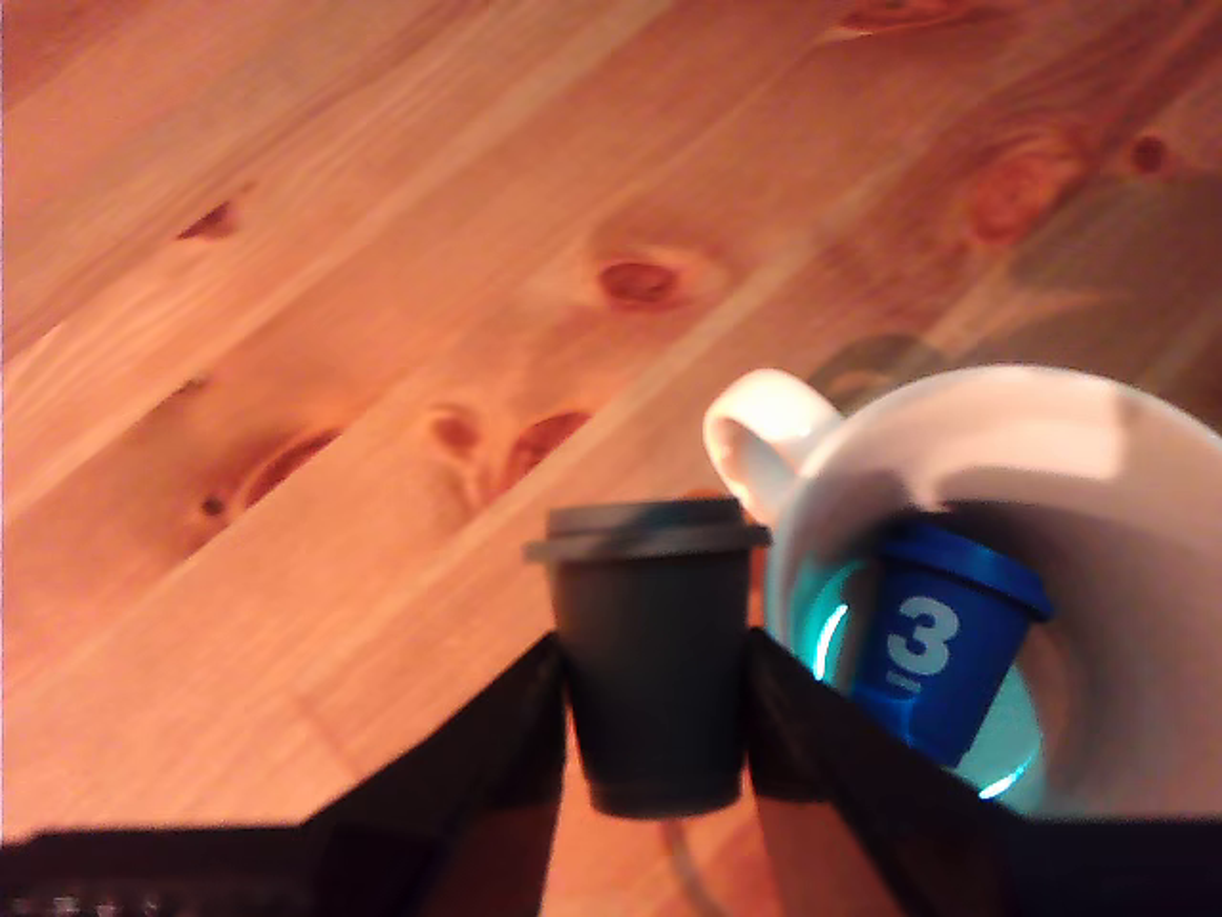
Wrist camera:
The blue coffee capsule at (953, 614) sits 16.3 centimetres from the camera.
